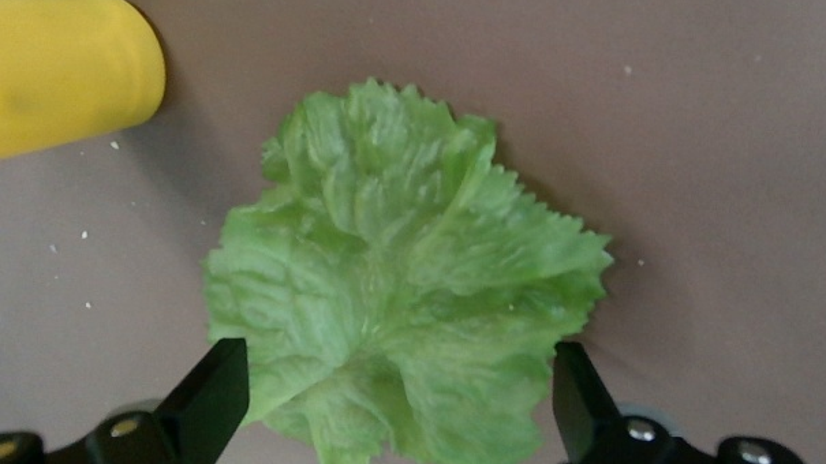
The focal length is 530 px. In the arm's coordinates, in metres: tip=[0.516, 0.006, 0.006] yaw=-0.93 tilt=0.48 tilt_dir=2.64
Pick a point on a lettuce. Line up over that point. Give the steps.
Lettuce: at (402, 291)
Where the gripper would land: (405, 352)
Error right in the image ≈ 0.000 m
Error up in the image ≈ 0.022 m
Image right, in the arm's axes = (cos(yaw), sin(yaw)) = (cos(-0.93), sin(-0.93)) = (0.598, -0.802)
Image up, in the arm's axes = (-sin(yaw), cos(yaw)) = (0.802, 0.598)
Move = error right * image right + error up * image up = 0.000 * (0.598, -0.802) + 0.022 * (0.802, 0.598) = (0.018, 0.013) m
Target = tip + move = (0.516, 0.006) + (0.018, 0.013) = (0.534, 0.019) m
Length of the move = sqrt(0.018^2 + 0.013^2) = 0.022 m
Already lined up (within 0.02 m)? 0.022 >= 0.02, so no
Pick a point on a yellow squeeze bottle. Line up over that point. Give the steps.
Yellow squeeze bottle: at (79, 55)
Where the gripper would land: (405, 352)
Error right in the image ≈ -0.100 m
Error up in the image ≈ 0.090 m
Image right, in the arm's axes = (cos(yaw), sin(yaw)) = (cos(-0.93), sin(-0.93)) = (0.598, -0.802)
Image up, in the arm's axes = (-sin(yaw), cos(yaw)) = (0.802, 0.598)
Move = error right * image right + error up * image up = -0.100 * (0.598, -0.802) + 0.090 * (0.802, 0.598) = (0.012, 0.134) m
Target = tip + move = (0.516, 0.006) + (0.012, 0.134) = (0.528, 0.140) m
Length of the move = sqrt(0.012^2 + 0.134^2) = 0.135 m
Already lined up (within 0.02 m)? 0.135 >= 0.02, so no
